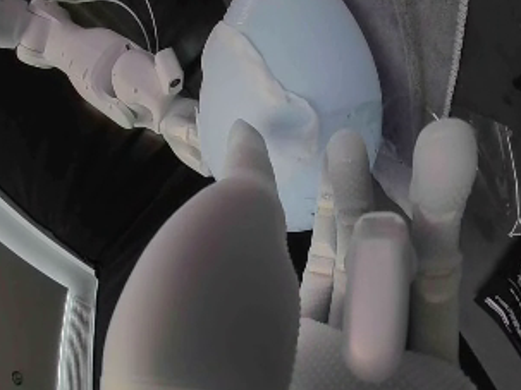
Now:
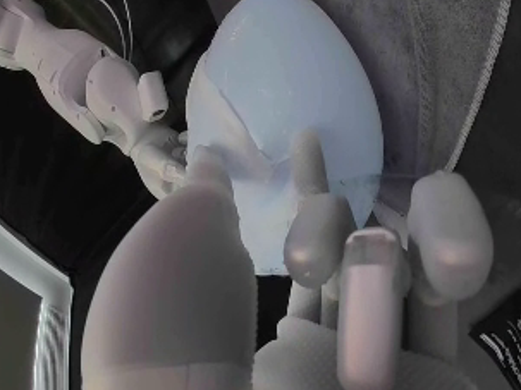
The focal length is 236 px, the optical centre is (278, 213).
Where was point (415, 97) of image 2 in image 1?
[405, 66]
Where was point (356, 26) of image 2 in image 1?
[352, 10]
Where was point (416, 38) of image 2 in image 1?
[399, 13]
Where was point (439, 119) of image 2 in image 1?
[427, 83]
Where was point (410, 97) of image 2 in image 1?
[401, 67]
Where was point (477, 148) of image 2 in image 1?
[462, 106]
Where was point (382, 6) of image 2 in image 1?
out of view
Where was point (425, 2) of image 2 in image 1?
out of view
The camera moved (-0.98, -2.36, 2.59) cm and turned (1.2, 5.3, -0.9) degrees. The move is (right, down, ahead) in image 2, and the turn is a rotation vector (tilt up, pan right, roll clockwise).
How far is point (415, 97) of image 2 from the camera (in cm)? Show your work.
Match in image 1: (405, 66)
Lens distortion: too large to triangulate
Depth ≈ 14.8 cm
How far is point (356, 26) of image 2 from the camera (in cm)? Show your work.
Match in image 1: (352, 10)
Lens distortion: too large to triangulate
Depth ≈ 16.1 cm
